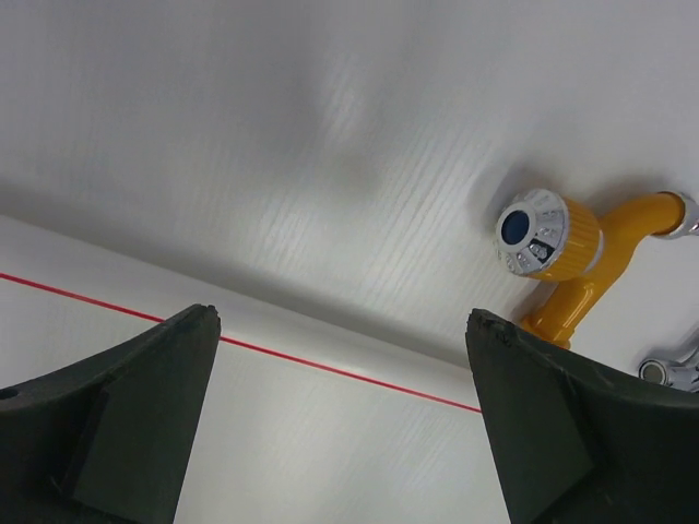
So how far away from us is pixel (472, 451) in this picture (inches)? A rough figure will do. 12 in.
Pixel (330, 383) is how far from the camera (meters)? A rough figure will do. 0.24 m.
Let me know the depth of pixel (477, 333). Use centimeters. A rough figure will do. 14 cm.
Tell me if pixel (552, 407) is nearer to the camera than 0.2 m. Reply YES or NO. YES.
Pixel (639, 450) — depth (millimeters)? 61 mm.
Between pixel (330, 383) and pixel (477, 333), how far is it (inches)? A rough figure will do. 5 in.
